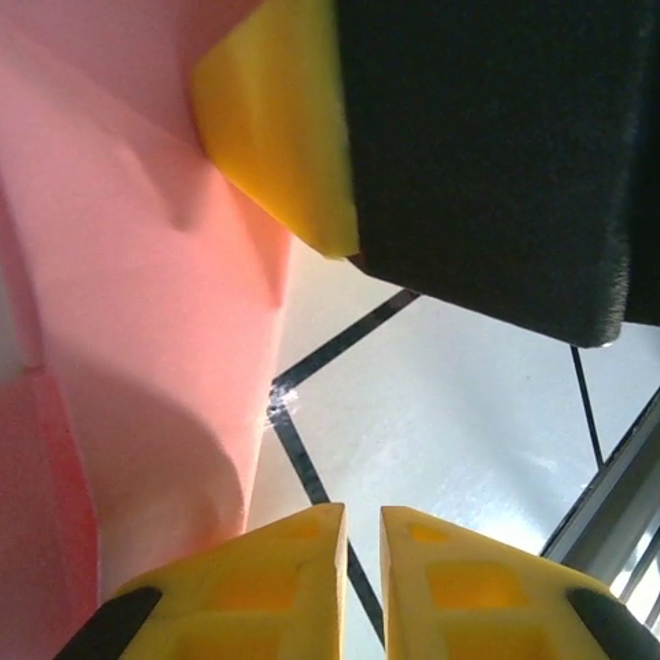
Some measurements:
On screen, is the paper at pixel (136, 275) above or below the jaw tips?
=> The paper at pixel (136, 275) appears above the jaw tips in the picture.
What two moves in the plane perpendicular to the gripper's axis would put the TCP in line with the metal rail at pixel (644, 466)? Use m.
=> Go 0.114 metres right and 0.071 metres down.
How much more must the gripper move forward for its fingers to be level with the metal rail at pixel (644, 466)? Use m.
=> It's 0.101 metres.
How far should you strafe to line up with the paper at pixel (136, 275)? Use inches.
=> It's 1.4 inches left.
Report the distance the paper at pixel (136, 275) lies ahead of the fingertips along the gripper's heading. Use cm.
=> 1.2 centimetres along the approach axis.
